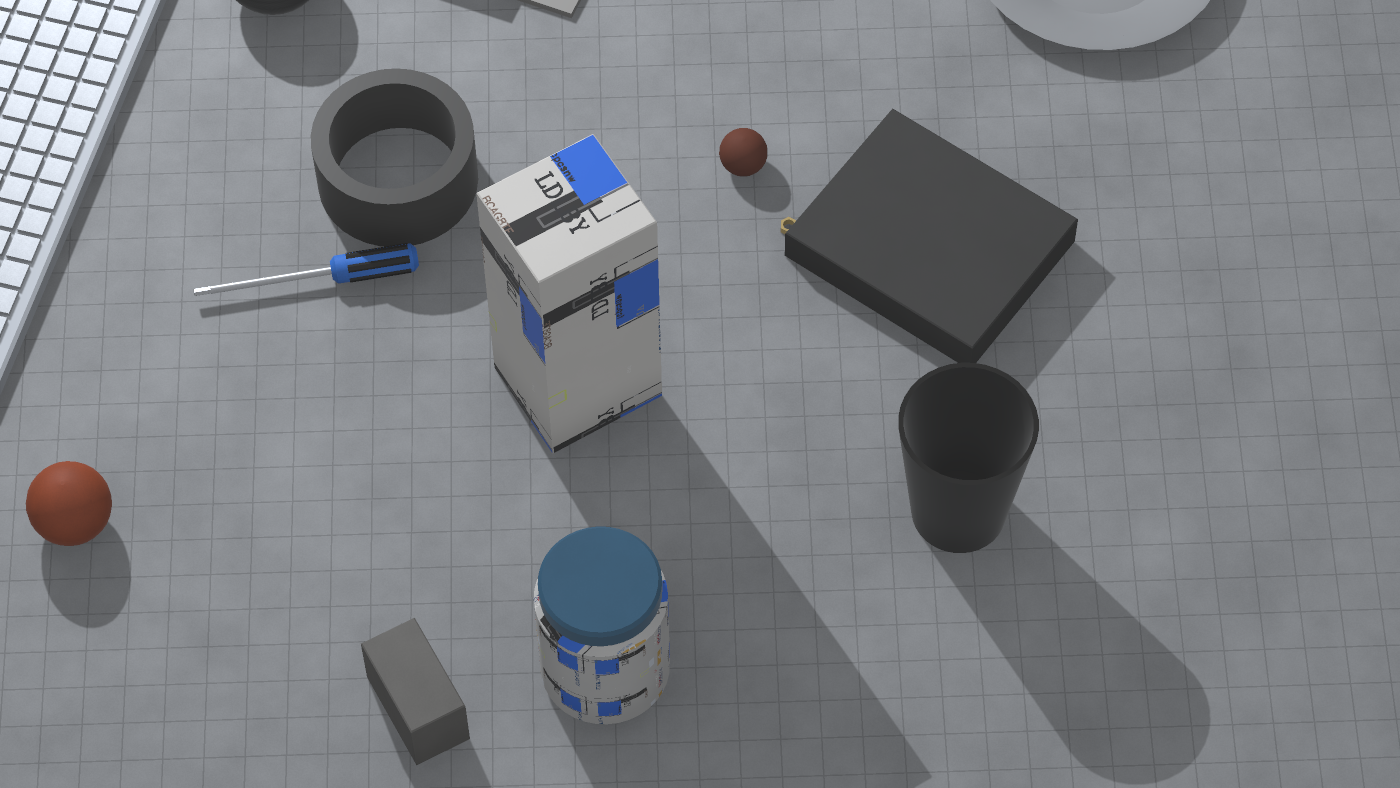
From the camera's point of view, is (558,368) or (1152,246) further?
(1152,246)

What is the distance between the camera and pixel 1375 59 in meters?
2.35

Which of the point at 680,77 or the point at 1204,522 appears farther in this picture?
the point at 680,77

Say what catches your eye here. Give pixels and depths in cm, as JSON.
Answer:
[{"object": "screwdriver", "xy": [340, 268], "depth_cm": 225.5}, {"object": "box", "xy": [415, 691], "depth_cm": 208.4}]

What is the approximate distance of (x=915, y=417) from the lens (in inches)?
83.85

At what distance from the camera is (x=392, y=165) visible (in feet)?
7.58

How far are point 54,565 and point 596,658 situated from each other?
345 mm

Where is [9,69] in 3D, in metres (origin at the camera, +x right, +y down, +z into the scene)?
(-0.426, -0.200, 2.328)

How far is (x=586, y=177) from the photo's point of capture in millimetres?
2077

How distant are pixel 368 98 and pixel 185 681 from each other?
0.39 metres

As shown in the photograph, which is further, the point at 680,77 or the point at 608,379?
the point at 680,77

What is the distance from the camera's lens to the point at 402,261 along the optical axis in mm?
2257

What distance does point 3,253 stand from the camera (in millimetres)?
2265

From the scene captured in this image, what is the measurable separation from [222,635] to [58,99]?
378 millimetres

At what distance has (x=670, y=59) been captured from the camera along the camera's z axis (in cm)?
235.0

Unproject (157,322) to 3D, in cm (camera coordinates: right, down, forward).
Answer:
(-32.4, -4.3, 225.6)

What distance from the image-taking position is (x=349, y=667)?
214.1 cm

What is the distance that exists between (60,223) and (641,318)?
15.04 inches
